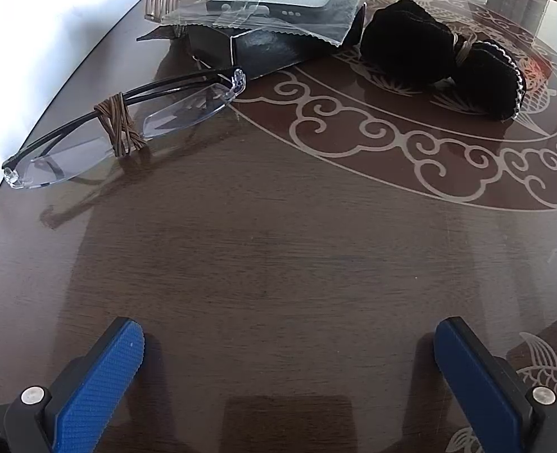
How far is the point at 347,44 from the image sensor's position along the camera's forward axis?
0.725ft

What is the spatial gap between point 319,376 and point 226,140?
4.71 inches

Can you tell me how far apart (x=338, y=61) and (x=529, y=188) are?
5.70 inches

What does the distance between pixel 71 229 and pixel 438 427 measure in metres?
0.17

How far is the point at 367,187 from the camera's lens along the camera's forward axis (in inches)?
6.00

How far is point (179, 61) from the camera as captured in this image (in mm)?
219

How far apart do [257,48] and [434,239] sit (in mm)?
141

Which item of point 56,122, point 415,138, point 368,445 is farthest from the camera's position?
point 56,122

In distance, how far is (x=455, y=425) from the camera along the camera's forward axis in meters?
0.10

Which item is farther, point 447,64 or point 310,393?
point 447,64

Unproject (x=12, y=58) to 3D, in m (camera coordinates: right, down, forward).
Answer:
(-0.168, -0.104, 0.150)

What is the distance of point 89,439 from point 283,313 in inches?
3.10

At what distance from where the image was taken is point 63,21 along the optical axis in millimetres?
193

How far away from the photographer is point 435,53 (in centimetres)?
17.3

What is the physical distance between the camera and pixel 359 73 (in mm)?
203

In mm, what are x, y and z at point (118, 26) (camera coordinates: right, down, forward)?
(-156, -191, 269)

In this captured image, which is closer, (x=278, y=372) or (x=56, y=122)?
(x=278, y=372)

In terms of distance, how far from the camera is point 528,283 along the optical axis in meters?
0.12

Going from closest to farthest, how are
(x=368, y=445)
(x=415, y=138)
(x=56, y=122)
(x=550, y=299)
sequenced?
(x=368, y=445), (x=550, y=299), (x=415, y=138), (x=56, y=122)

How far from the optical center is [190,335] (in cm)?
11.8

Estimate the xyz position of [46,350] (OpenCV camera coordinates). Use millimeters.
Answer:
(-95, 51, 113)

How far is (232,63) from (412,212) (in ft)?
0.42
